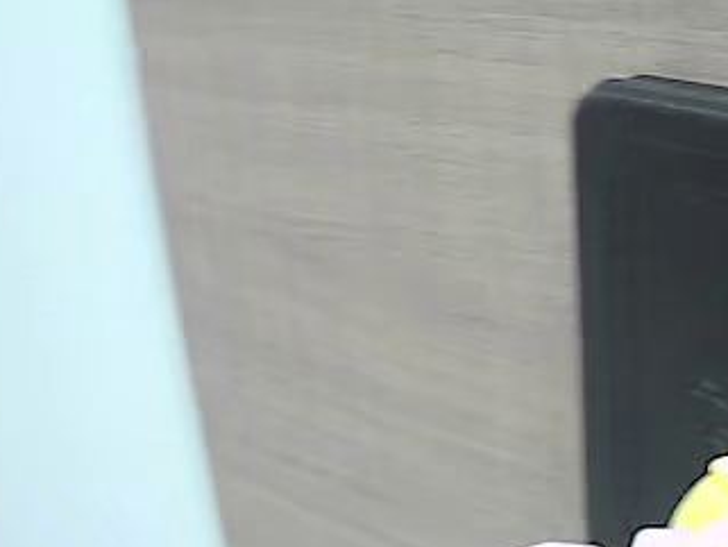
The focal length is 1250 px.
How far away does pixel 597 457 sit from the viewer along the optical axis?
295mm

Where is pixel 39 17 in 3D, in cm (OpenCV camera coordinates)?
(-11.4, -8.8, 40.5)

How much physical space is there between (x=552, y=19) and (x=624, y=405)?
90 mm

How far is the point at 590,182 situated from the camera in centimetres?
26.8

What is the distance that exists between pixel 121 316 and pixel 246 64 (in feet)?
0.407

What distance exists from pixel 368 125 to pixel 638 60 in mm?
93

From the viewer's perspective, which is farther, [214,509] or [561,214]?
[214,509]

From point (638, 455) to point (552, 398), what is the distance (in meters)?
0.040

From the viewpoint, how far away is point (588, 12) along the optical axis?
26.9 cm

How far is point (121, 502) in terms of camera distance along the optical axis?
1.515ft

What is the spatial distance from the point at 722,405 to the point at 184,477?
267 mm

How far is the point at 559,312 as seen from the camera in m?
0.307

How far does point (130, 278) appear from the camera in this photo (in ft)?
1.465

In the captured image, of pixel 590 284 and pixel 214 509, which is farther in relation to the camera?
pixel 214 509

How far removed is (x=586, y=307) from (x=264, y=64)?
0.431ft

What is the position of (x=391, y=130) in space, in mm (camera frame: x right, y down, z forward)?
(7, -38, 330)

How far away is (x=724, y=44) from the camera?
0.245 m

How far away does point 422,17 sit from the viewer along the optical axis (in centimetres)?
30.7

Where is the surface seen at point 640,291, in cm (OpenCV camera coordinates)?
(6.0, 0.4, 26.8)

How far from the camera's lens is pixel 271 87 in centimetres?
36.1
